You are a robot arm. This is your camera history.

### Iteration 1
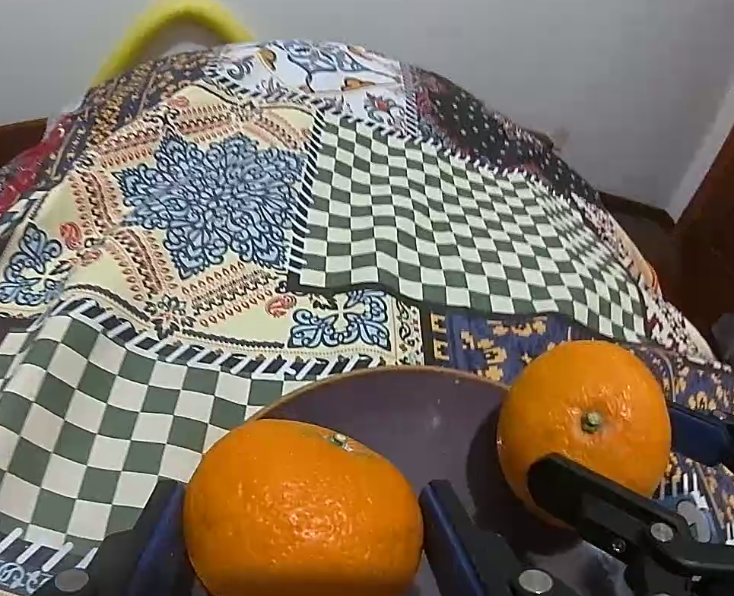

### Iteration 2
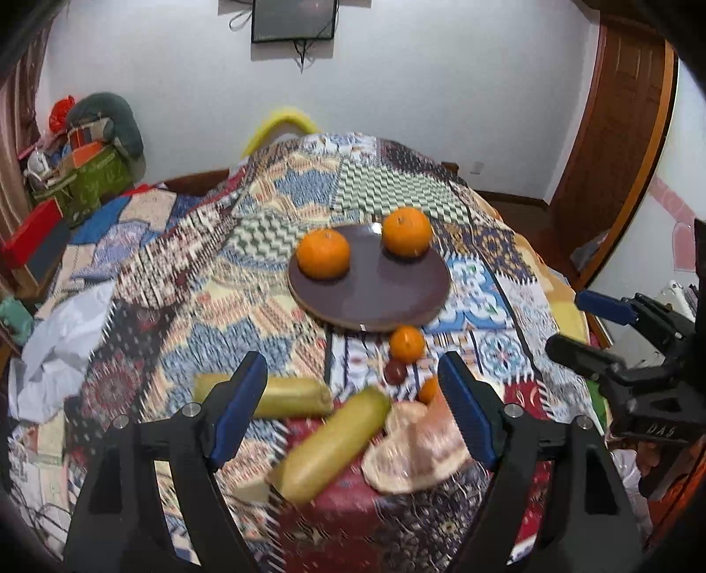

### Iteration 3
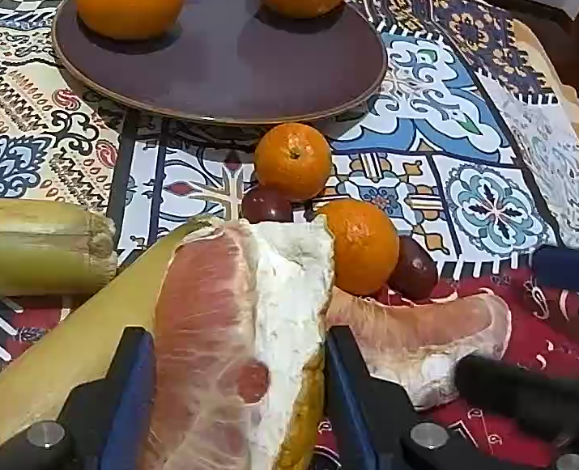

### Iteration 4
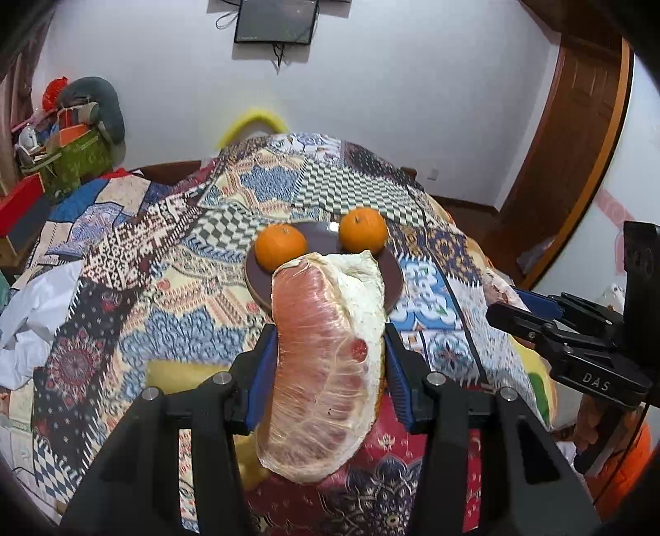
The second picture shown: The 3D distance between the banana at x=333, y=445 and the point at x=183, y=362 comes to 155 mm.
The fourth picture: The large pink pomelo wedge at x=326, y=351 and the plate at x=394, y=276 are 229 mm apart.
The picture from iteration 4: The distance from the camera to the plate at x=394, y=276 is 315 mm.
